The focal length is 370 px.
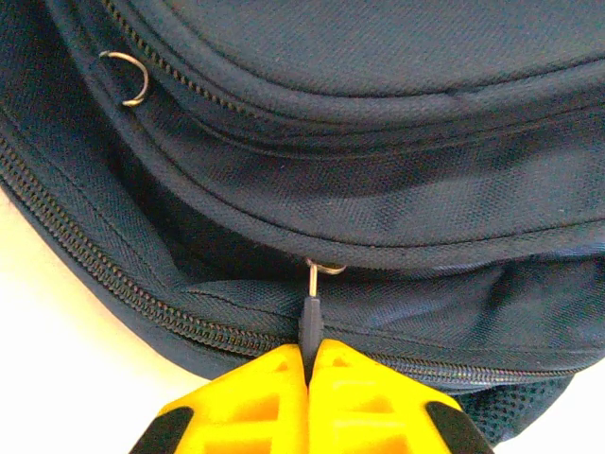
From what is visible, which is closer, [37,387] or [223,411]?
[223,411]

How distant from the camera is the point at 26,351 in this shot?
12.8cm

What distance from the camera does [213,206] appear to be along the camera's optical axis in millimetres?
96

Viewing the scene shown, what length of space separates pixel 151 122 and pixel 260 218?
0.130 ft

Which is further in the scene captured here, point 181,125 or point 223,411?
point 181,125

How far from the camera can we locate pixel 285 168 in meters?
0.093

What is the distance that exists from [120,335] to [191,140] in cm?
8.6

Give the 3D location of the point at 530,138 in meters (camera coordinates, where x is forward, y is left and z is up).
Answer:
(0.090, -0.055, 0.021)

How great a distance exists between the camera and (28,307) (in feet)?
0.422

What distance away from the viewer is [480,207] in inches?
3.56

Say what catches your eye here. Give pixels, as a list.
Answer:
- small metal ring (133, 79)

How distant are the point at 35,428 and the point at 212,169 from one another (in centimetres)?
11.5

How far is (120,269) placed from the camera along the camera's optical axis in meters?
0.107

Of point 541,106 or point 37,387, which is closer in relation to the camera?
point 541,106

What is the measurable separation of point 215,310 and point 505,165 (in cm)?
8.6

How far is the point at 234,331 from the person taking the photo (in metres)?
0.107

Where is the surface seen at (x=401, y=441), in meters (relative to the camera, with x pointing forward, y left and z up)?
(0.058, -0.016, -0.034)

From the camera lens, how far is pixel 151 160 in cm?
10.0
